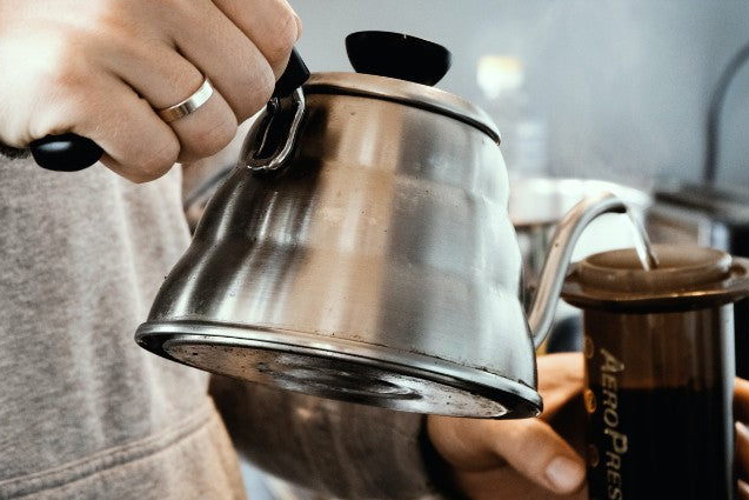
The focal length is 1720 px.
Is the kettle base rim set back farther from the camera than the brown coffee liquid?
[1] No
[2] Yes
1
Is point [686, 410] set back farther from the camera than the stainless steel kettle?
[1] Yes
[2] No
1
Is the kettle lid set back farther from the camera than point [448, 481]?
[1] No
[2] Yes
1
